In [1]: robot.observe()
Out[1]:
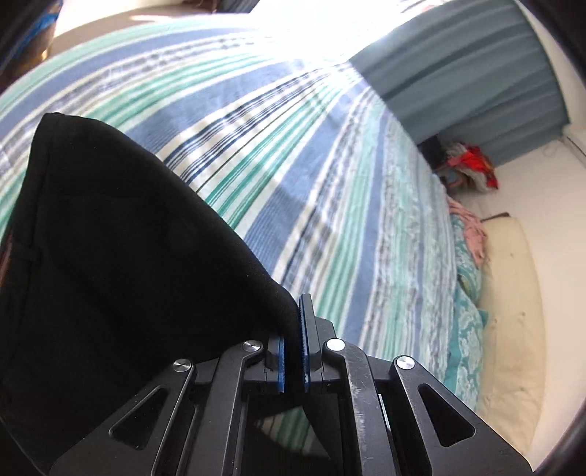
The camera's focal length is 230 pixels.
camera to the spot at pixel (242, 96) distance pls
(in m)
0.374

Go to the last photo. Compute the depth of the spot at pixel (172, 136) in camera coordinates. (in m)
0.257

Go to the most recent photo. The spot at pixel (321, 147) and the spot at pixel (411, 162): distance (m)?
0.904

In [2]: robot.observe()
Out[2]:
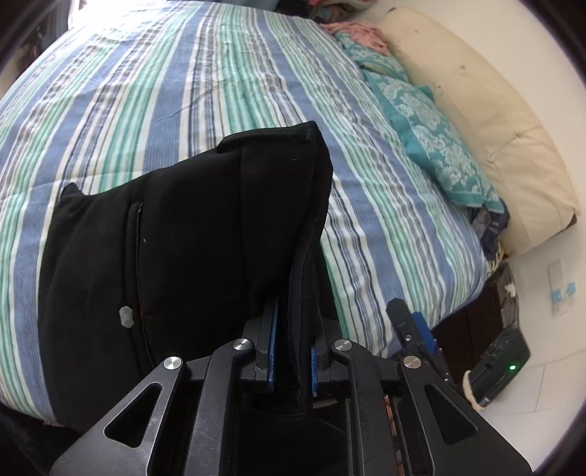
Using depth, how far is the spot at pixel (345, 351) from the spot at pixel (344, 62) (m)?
1.095

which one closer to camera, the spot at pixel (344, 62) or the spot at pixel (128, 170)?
spot at pixel (128, 170)

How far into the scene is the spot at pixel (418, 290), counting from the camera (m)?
0.375

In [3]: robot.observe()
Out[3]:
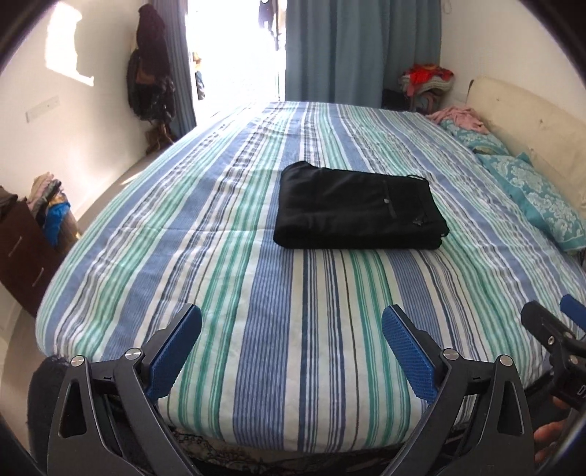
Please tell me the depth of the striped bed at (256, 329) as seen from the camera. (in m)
0.255

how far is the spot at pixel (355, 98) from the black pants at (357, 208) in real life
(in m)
2.144

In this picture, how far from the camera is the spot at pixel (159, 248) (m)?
0.371

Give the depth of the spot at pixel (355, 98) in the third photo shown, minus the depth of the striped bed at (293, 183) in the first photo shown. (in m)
1.525

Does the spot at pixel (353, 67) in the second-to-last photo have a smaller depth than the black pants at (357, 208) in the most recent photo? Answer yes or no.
No

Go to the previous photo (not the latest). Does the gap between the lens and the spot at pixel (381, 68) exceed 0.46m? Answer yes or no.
Yes

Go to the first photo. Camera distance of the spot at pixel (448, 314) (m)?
0.763

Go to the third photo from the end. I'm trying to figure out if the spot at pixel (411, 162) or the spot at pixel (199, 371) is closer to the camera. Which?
spot at pixel (199, 371)

